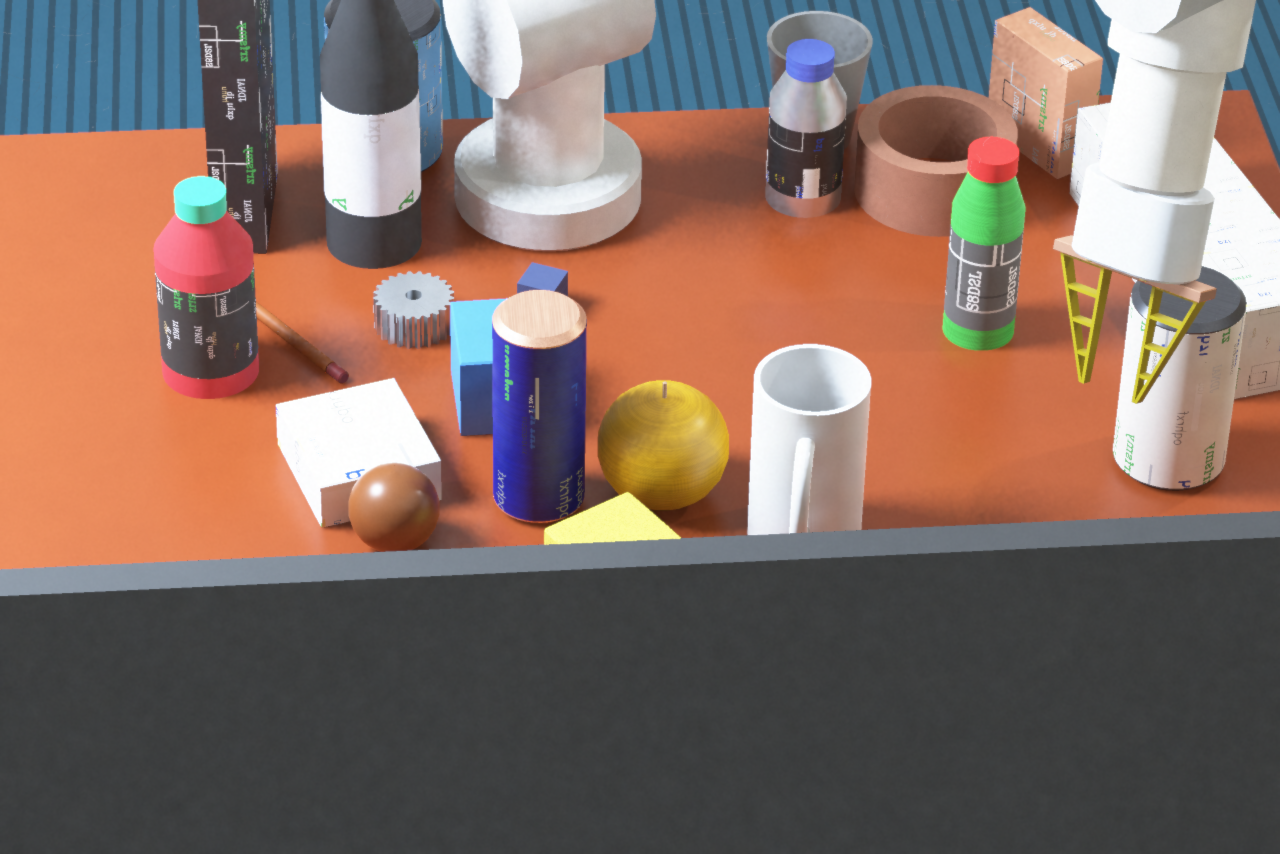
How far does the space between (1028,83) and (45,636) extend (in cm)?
90.2

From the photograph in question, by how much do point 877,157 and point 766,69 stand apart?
71.56 inches

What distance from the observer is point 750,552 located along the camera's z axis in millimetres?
1935

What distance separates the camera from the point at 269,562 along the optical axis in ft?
6.306

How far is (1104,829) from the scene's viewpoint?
206.4 centimetres

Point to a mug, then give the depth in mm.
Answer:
(808, 441), 2201 mm

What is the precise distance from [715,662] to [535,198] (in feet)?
1.940

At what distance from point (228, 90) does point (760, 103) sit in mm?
1885

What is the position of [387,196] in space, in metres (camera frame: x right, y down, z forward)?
(-0.156, -0.142, 2.454)

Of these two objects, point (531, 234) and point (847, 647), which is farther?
point (531, 234)

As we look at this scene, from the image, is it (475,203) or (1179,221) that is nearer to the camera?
(1179,221)

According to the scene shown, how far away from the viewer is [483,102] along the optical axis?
4254 mm

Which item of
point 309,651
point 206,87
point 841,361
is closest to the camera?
point 309,651

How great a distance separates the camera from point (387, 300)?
242.1 centimetres

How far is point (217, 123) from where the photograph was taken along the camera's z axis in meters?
2.435

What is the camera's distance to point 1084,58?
253.7 centimetres

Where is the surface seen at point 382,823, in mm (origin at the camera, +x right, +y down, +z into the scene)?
(-131, 201, 2014)

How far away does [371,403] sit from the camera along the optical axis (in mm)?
2327
